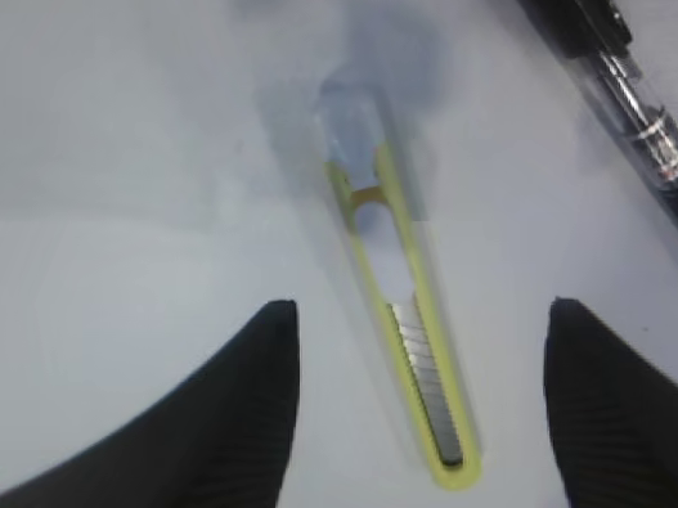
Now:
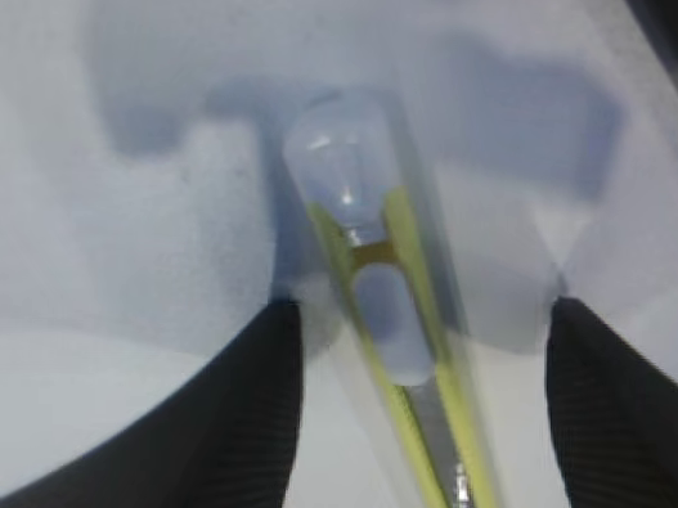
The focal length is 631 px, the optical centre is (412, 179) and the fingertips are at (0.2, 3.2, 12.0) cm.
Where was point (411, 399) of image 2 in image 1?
[396, 314]
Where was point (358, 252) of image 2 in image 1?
[358, 194]
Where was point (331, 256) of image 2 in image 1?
[338, 199]
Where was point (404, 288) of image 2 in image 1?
[391, 222]
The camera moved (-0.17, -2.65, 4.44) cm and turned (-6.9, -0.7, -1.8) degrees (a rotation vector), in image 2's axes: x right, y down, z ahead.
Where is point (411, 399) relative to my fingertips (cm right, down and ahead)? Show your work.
Same point in image 1: (396, 314)
Lens distortion: small
Without the rotation = (396, 314) rotated by (6.9, 0.7, 1.8) degrees = (401, 236)
Shift in y = 236 - 399 = -163 px
Pixels from centre = 236 - 179 = 57 px
Depth = (focal length * move down - pixels from centre * move ahead) / shift = (631 * (-2.65) - 57 * 4.44) / (-163) = (-1672.15 - 253.08) / (-163) = -1925.23 / (-163) = 11.8 cm
Right of the camera = (x - centre x) * depth / focal length = (411 - 412) * 11.8 / 631 = 0.0 cm
Down from the camera = (y - centre y) * depth / focal length = (399 - 179) * 11.8 / 631 = 4.1 cm
From the fingertips = (right, down, depth) - fingertips = (0.0, 4.1, 11.8) - (0.2, 3.2, 12.0) = (-0.2, 0.9, -0.2) cm
Between the fingers? yes
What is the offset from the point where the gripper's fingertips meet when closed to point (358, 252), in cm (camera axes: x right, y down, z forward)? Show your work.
Same point in image 1: (358, 194)
Lens distortion: small
Without the rotation = (358, 194) rotated by (6.9, 0.7, 1.8) degrees = (366, 116)
Shift in y = 116 - 252 = -136 px
Pixels from centre = 116 - 179 = -63 px
Depth = (focal length * move down - pixels from centre * move ahead) / shift = (631 * (-2.65) - (-63) * 4.44) / (-136) = (-1672.15 - (-279.72)) / (-136) = -1392.43 / (-136) = 10.2 cm
Right of the camera = (x - centre x) * depth / focal length = (358 - 412) * 10.2 / 631 = -0.9 cm
Down from the camera = (y - centre y) * depth / focal length = (252 - 179) * 10.2 / 631 = 1.2 cm
From the fingertips = (right, down, depth) - fingertips = (-0.9, 1.2, 10.2) - (0.2, 3.2, 12.0) = (-1.1, -2.0, -1.8) cm
Between the fingers? no
